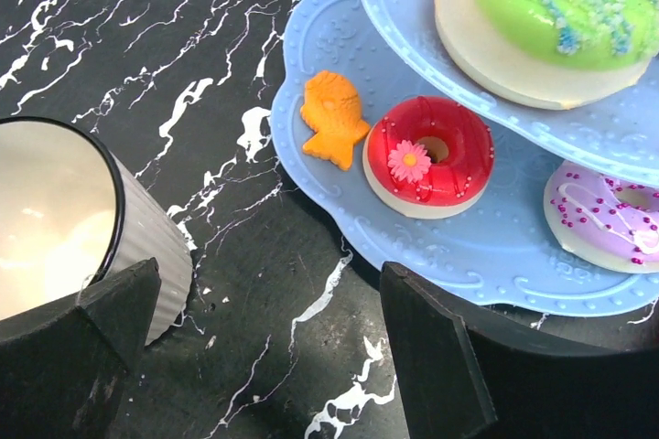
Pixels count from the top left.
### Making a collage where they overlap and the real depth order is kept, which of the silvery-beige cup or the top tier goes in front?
the top tier

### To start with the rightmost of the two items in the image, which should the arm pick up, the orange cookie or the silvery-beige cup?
the orange cookie

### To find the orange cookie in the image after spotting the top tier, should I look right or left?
left

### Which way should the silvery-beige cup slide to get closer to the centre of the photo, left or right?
right

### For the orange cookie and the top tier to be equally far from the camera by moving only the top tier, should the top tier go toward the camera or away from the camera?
away from the camera

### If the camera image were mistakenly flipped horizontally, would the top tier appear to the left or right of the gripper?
left

